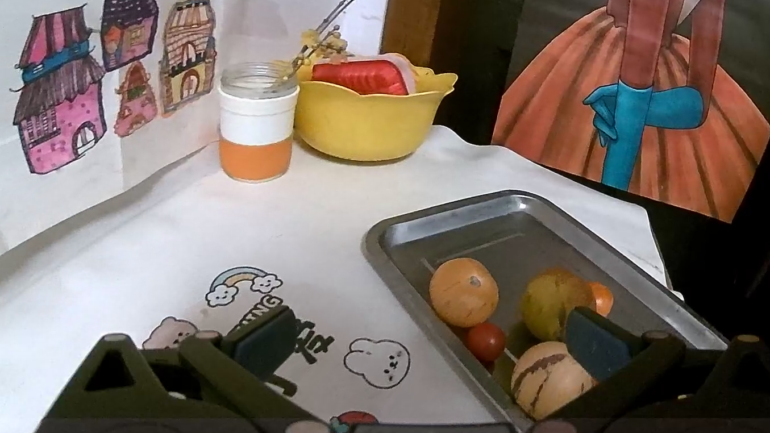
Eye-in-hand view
open gripper how much for the pale orange round fruit at (463, 289)? No need to be exact. -> About 45 millimetres.
what is distance between the rectangular stainless steel tray at (513, 233) and the pale orange round fruit at (463, 289)
No need to be exact. -> About 142 millimetres.
